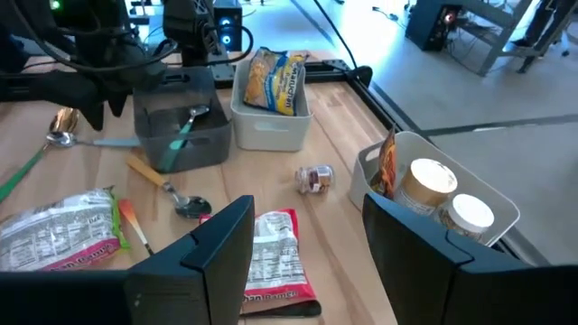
The white-lidded jar seen at (428, 184), compared to the red ramen packet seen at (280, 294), appears on the right side in the image.
Carrying the small jar seen at (313, 177) to the white-lidded jar seen at (428, 184) means a horizontal move to the right in the frame.
Vertical direction in the photo, the white-lidded jar seen at (428, 184) to the red ramen packet: down.
The answer for where the red ramen packet is vertically in the image relative to the small jar seen at (313, 177) is down.
